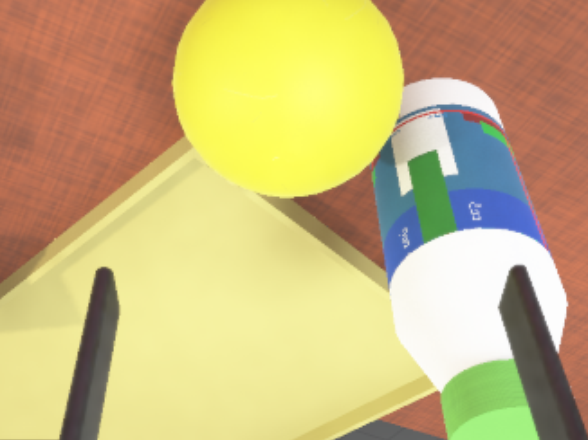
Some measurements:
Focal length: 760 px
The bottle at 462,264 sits 20.3 centimeters from the camera.
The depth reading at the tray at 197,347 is 36.3 centimeters.
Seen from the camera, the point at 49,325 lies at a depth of 34.9 centimeters.
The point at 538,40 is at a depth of 25.1 centimeters.
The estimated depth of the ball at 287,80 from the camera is 18.8 centimeters.
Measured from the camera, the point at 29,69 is 25.4 centimeters away.
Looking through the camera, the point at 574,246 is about 32.3 centimeters away.
